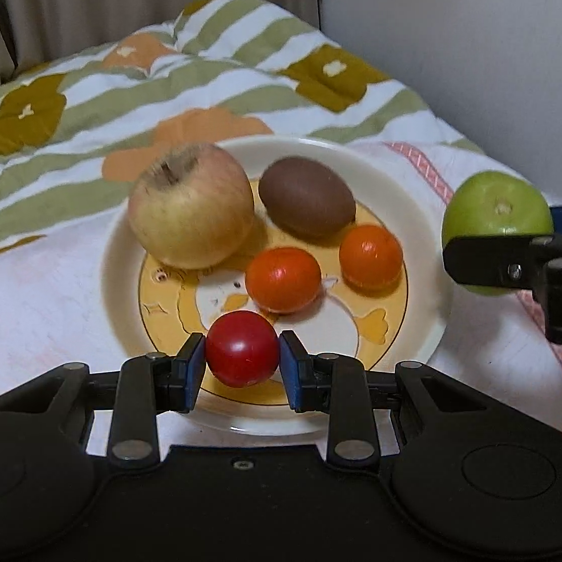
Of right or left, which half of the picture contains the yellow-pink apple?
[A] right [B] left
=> [B]
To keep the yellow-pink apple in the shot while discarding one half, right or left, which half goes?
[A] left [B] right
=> [B]
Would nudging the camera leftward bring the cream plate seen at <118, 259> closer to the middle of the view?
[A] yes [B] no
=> [A]
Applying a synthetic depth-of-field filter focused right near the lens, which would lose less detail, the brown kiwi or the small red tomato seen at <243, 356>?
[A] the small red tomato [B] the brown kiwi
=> [A]
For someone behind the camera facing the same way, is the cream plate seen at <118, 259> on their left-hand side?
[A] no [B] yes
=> [B]
